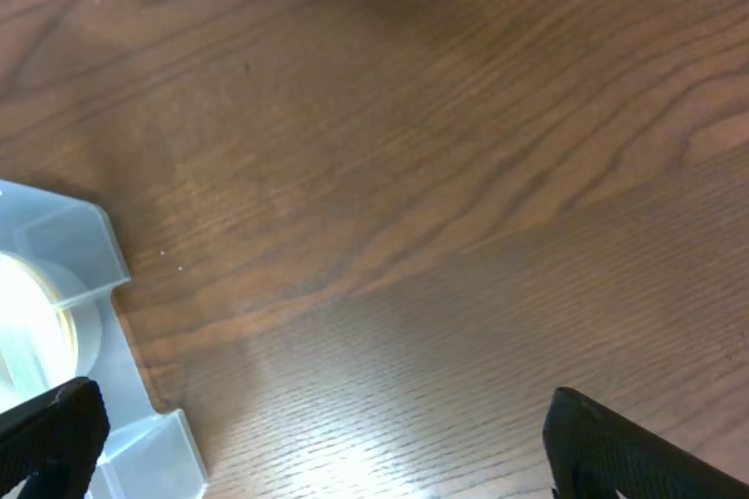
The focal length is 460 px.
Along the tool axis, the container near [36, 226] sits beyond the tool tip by 20.3 centimetres.
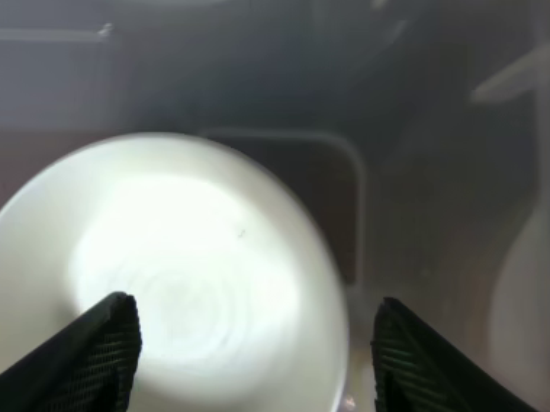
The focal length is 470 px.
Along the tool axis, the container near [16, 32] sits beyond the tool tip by 16.8 centimetres.
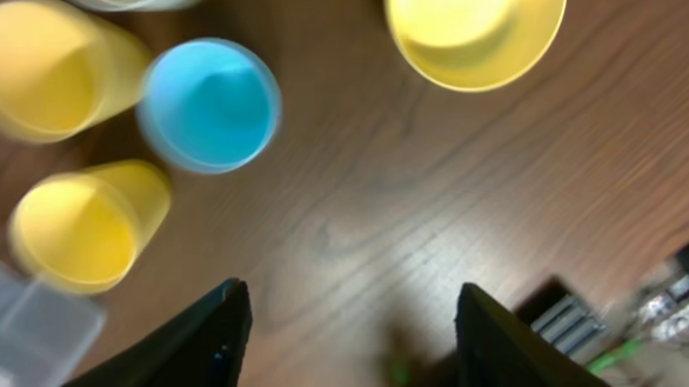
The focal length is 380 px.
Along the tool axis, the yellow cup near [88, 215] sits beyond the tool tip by 17.3 centimetres.
